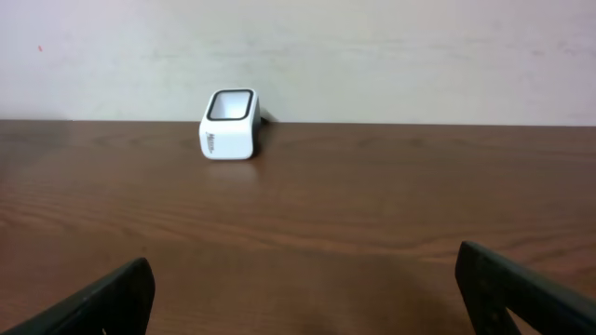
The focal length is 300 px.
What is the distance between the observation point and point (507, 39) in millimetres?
476

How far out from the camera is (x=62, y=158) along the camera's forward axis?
21.50 inches

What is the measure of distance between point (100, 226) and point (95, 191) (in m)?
0.10

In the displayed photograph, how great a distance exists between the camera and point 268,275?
0.30 m

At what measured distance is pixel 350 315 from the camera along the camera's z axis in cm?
25.6

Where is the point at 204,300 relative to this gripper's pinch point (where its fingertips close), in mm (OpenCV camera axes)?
(-84, 89, 183)

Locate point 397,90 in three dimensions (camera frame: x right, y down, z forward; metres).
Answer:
(0.185, -0.137, 0.548)

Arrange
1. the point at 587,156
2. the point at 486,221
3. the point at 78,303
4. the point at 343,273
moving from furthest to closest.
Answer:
the point at 587,156 → the point at 486,221 → the point at 343,273 → the point at 78,303

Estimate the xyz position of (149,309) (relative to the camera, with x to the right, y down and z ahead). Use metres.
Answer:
(-0.046, 0.046, 0.095)

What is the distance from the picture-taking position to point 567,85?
0.49 meters

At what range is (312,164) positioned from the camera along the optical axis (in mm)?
475

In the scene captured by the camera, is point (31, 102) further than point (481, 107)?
Yes

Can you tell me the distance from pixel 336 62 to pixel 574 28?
359 mm

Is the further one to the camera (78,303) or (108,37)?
(108,37)

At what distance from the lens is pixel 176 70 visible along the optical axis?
607 mm

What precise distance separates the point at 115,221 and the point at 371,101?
18.01 inches

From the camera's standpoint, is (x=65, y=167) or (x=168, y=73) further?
(x=168, y=73)

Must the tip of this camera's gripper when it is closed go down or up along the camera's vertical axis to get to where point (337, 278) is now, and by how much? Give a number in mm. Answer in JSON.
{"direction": "down", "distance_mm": 73}

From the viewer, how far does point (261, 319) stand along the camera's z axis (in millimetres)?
258

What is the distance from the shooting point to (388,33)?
504 mm

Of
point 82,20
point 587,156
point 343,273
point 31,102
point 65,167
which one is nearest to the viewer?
point 343,273

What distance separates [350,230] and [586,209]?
0.28 m

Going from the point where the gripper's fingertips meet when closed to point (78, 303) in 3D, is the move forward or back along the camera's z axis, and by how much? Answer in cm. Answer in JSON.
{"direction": "back", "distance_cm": 2.6}

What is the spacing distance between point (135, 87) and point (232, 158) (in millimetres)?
323

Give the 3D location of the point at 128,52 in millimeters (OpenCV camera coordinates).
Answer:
(-337, -230, 607)

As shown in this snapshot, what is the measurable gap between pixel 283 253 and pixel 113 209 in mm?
250

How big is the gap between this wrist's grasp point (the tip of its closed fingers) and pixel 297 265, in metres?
0.22
